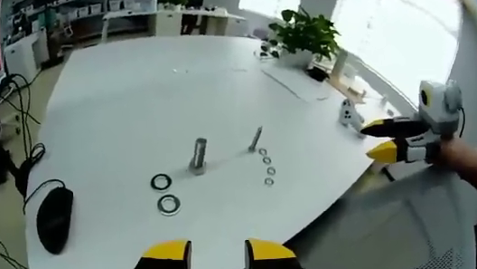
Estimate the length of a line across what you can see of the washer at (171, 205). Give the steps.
True span ≈ 3.6 cm
Edges: (157, 205), (180, 205)
Span in pixels = 180 - 157 = 23 px
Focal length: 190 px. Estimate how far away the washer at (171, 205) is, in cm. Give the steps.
Distance = focal length · true span / span in pixels = 190 · 3.6 / 23 = 29.7 cm
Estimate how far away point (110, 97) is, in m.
0.458
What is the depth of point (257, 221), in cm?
29.2
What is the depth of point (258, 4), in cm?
290.3
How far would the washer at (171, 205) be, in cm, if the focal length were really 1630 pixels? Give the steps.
Distance = focal length · true span / span in pixels = 1630 · 3.6 / 23 = 255.1 cm
